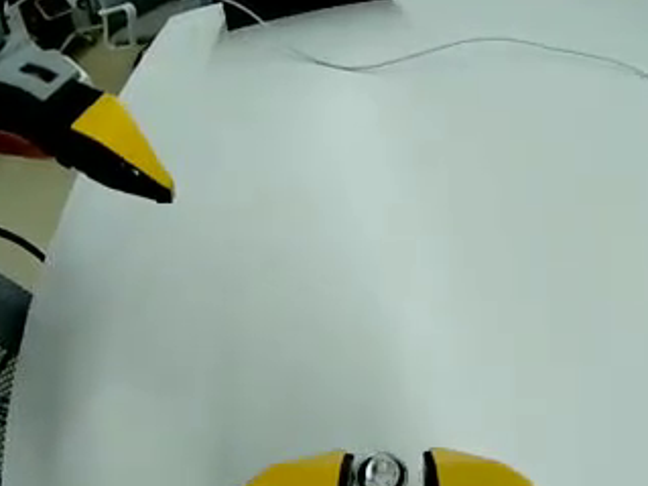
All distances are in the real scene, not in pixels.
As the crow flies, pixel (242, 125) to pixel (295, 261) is 156mm.
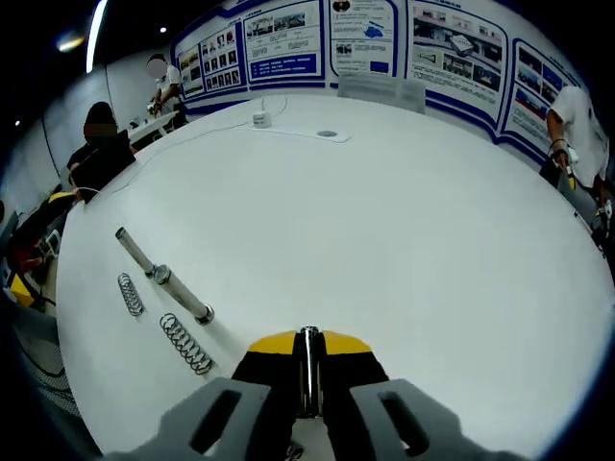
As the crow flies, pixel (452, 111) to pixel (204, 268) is 2097mm.
